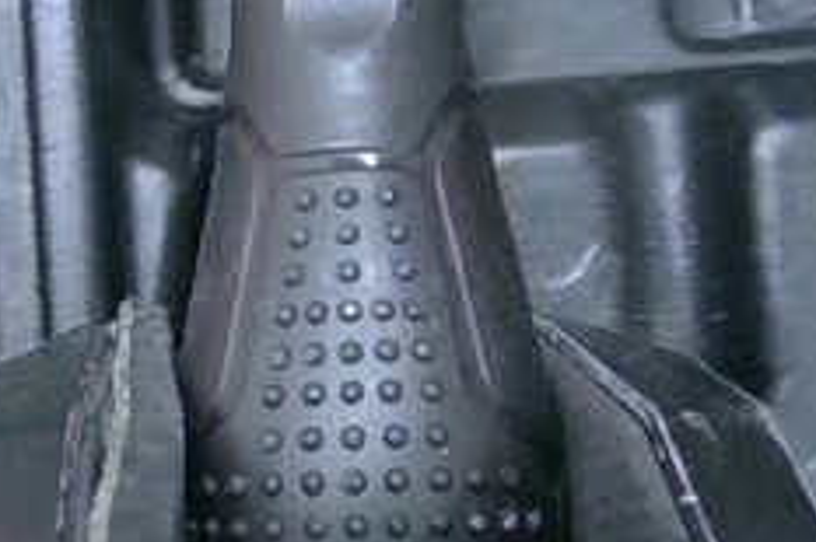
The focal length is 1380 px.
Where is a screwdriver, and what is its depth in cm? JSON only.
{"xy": [376, 477], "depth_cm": 7.8}
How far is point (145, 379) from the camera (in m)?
0.078
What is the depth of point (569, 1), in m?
0.116
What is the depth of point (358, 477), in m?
0.078
